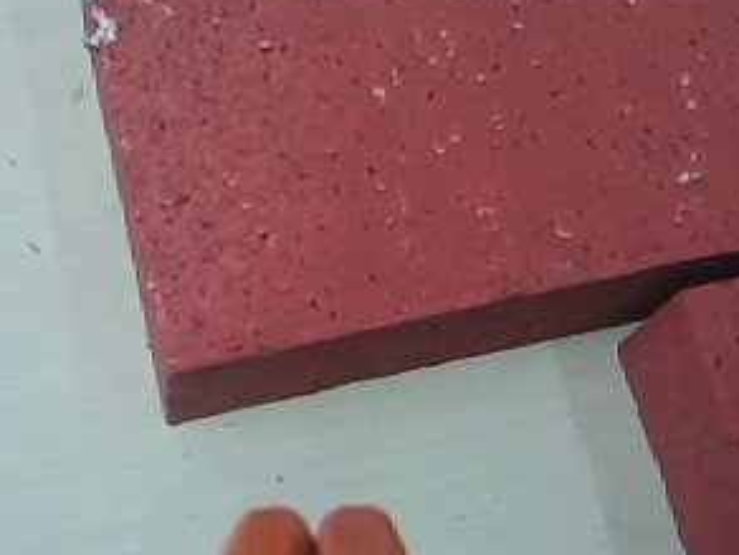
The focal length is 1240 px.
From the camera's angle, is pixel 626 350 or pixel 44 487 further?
pixel 626 350

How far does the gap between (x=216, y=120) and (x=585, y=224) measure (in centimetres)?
9.0

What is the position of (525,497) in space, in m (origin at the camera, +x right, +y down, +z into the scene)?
(0.040, 0.056, 0.321)

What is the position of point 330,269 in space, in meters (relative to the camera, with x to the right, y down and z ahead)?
(-0.009, -0.002, 0.282)

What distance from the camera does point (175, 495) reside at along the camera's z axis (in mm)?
308

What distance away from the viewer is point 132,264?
12.86 inches

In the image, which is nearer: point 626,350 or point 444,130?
point 444,130

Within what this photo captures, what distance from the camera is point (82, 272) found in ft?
1.063

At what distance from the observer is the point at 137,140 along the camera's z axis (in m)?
0.285

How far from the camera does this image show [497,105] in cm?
30.2

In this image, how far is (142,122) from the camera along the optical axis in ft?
0.942

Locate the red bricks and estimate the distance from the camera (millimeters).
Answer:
(558, 79), 306 millimeters

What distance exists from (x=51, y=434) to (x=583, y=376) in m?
0.139

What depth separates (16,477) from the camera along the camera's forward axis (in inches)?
11.98

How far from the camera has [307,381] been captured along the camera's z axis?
1.014 feet

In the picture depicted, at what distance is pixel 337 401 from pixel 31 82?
0.122 m

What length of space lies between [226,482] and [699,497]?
0.116 m
